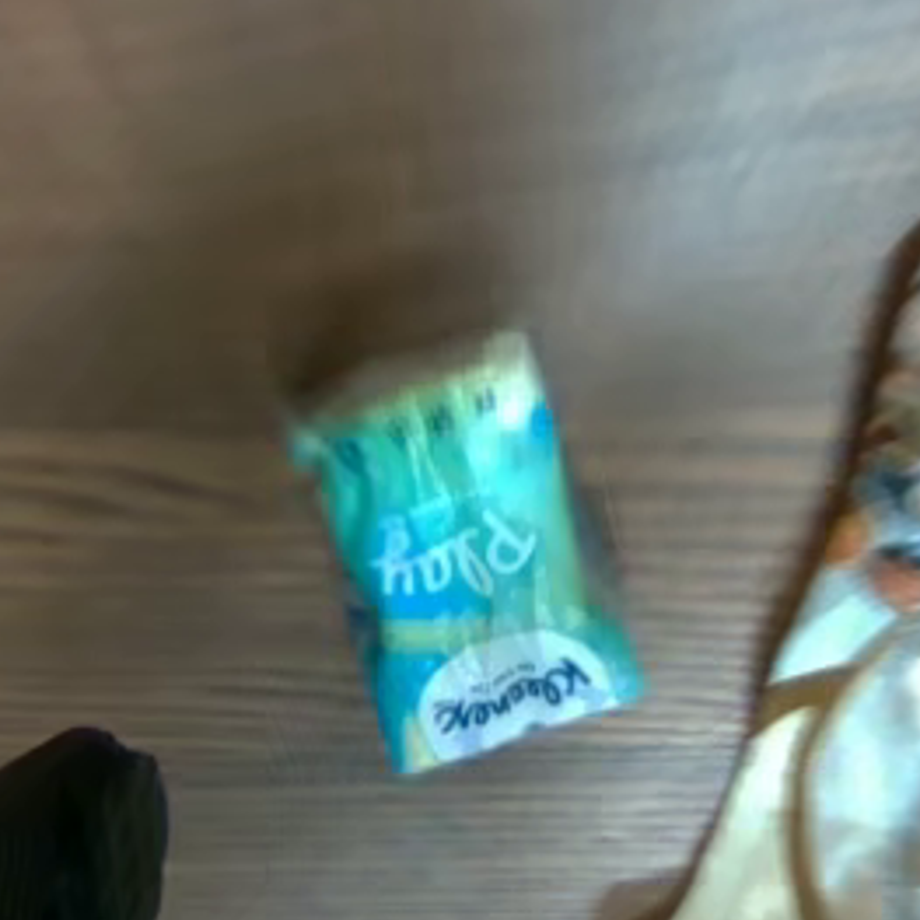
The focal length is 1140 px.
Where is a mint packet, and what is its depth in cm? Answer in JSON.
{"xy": [428, 449], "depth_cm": 19.7}
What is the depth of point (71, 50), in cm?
21.2
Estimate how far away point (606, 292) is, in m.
0.225
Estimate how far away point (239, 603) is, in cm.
23.6
